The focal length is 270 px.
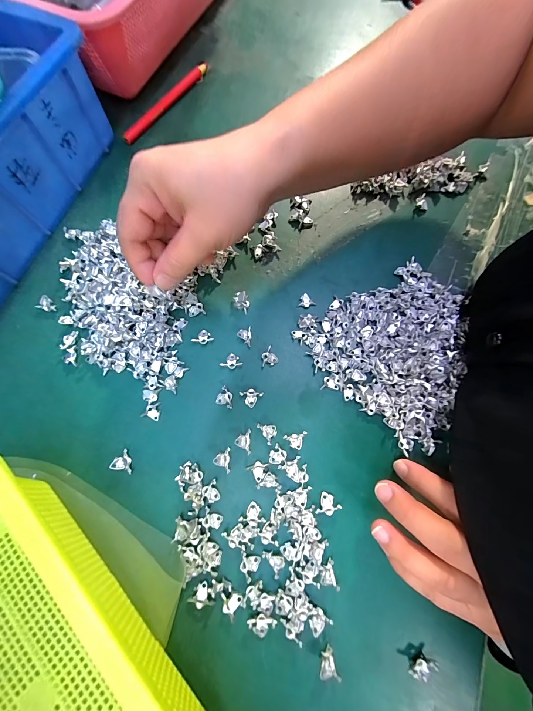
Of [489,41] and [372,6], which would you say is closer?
[489,41]

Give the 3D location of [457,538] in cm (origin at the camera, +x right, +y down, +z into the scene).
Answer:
(10.7, 10.2, 15.3)

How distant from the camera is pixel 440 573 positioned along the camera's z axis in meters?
0.15

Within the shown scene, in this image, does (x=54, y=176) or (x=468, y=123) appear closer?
(x=468, y=123)

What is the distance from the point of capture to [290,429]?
0.22 meters

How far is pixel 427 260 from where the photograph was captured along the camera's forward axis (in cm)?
26.1

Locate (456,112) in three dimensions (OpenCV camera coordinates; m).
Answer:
(0.134, -0.172, 0.194)

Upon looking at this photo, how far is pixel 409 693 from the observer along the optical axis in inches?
6.77

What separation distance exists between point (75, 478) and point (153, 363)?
100 millimetres

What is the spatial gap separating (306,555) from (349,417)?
10.1 cm

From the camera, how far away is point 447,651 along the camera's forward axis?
0.18 meters

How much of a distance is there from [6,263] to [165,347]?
0.15m

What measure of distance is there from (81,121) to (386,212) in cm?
29.9

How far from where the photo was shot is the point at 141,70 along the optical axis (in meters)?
0.29

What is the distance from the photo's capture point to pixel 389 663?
0.18m

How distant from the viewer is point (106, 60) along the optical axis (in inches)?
10.42

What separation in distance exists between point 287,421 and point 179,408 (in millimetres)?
87

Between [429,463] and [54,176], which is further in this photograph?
[54,176]

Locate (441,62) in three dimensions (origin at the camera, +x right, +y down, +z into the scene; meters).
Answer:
(0.111, -0.185, 0.174)

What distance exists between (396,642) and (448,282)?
0.917 ft

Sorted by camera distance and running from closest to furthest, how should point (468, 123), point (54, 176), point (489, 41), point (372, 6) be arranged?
point (489, 41) < point (468, 123) < point (54, 176) < point (372, 6)

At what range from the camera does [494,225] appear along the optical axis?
0.27 meters

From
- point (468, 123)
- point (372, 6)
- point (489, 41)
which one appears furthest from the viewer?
point (372, 6)
